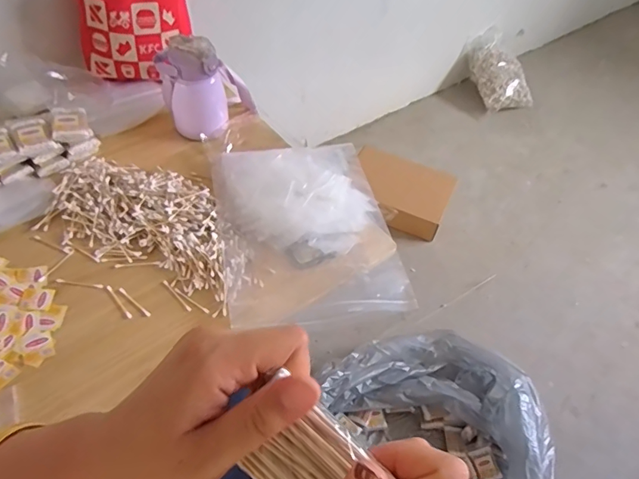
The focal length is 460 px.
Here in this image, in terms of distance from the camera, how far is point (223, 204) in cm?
80.7

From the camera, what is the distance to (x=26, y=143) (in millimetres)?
799

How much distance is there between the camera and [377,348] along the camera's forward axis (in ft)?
3.826

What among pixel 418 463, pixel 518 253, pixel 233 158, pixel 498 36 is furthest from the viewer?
pixel 498 36

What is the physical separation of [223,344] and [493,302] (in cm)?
128.8

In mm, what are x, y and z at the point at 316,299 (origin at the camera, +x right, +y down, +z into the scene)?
(-5, 93, 698)

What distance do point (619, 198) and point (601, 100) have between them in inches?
26.71

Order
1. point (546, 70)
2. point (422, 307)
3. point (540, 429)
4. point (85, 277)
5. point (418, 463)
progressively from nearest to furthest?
1. point (418, 463)
2. point (85, 277)
3. point (540, 429)
4. point (422, 307)
5. point (546, 70)

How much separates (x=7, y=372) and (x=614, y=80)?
274.3cm

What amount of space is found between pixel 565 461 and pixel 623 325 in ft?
1.732

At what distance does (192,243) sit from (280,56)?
0.906 metres

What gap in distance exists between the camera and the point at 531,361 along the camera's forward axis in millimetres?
1213

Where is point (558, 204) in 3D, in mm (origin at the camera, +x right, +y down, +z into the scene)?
(876, -124, 1708)

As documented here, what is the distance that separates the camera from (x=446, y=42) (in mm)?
1881

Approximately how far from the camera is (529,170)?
1781 millimetres

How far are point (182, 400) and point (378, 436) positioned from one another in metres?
0.992

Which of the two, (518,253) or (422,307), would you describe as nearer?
(422,307)

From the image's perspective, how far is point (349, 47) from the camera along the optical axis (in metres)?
1.577

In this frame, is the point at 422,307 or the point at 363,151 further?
the point at 363,151

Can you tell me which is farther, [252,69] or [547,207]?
[547,207]

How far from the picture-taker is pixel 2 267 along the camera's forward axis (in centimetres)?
71.0

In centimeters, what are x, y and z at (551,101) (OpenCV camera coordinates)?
(101.9, -59.6, 209.6)

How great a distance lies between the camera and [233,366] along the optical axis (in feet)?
0.665
